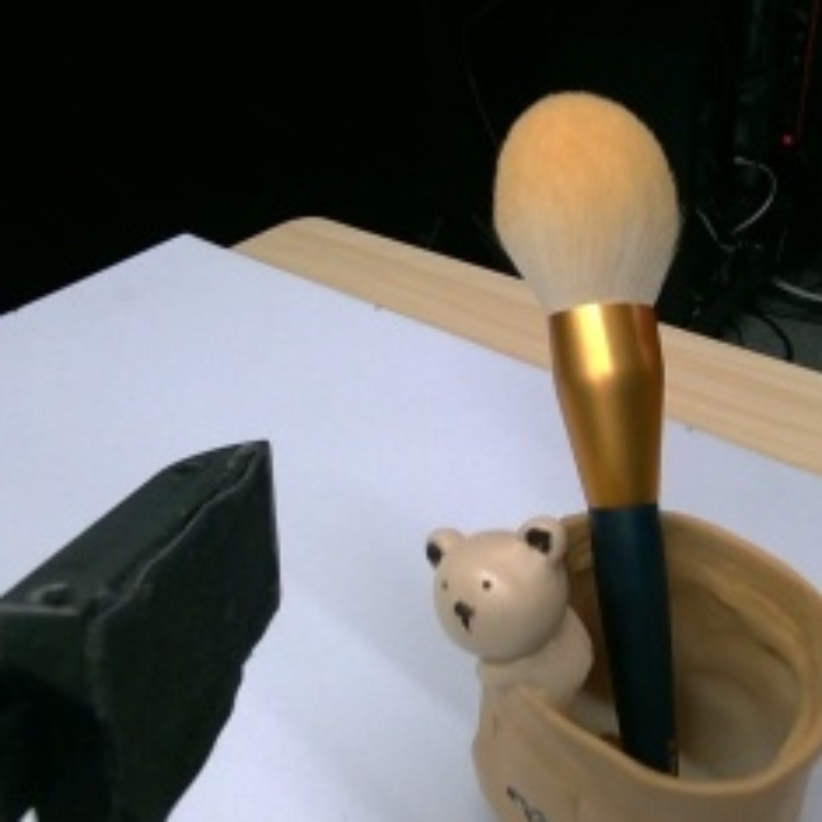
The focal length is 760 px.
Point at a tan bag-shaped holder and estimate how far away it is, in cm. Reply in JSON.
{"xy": [757, 631], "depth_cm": 18.4}
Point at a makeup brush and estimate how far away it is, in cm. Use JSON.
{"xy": [582, 180], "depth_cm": 16.2}
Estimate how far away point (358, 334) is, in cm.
41.3
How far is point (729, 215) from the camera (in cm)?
151.4
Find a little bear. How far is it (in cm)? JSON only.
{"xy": [501, 589], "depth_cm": 14.5}
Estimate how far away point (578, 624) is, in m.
0.161
